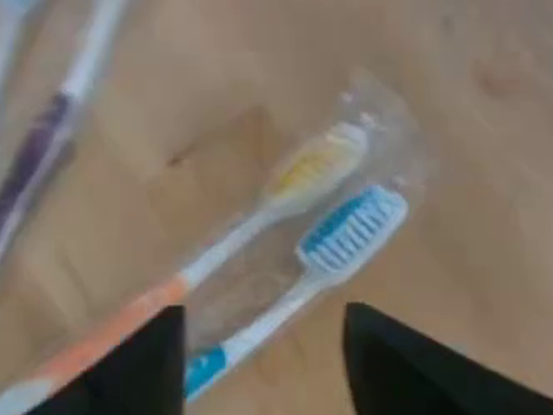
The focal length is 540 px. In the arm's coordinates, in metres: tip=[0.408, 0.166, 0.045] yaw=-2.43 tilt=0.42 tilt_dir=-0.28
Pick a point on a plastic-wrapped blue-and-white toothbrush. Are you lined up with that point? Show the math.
Plastic-wrapped blue-and-white toothbrush: pixel (338, 245)
Spot straight below the gripper: (301, 302)
Error right in the image ≈ 0.011 m
Error up in the image ≈ 0.017 m
Image right, in the arm's axes = (cos(yaw), sin(yaw)) = (cos(-2.43), sin(-2.43)) = (-0.757, -0.653)
Image up, in the arm's axes = (-sin(yaw), cos(yaw)) = (0.653, -0.757)
Move = error right * image right + error up * image up = 0.011 * (-0.757, -0.653) + 0.017 * (0.653, -0.757) = (0.003, -0.020) m
Target = tip + move = (0.408, 0.166) + (0.003, -0.020) = (0.411, 0.146) m
Distance to move = sqrt(0.003^2 + (-0.020)^2) = 0.02022 m
Lined up (within 0.02 m)? 0.02022 >= 0.02, so no
